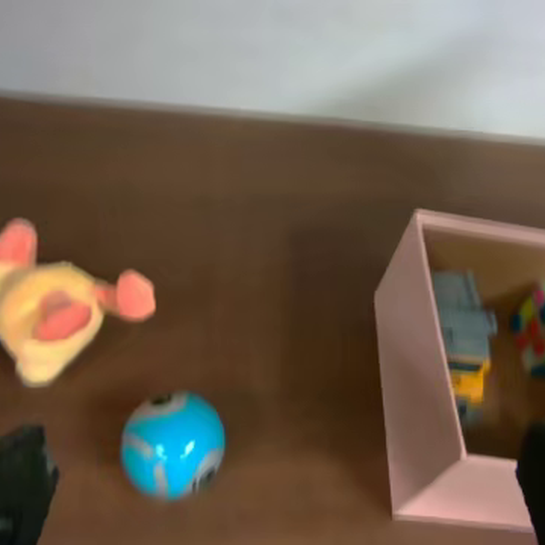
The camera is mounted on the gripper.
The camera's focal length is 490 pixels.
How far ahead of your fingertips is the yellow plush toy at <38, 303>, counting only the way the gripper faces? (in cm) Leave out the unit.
18.5
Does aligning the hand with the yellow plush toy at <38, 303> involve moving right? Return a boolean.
False
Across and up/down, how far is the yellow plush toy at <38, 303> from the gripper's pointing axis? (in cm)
15.2 to the left, 7.3 down
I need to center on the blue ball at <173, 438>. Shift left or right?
left
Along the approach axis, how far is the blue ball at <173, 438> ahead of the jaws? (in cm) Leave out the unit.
12.7
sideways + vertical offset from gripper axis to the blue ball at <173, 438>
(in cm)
6.3 to the left, 12.3 down
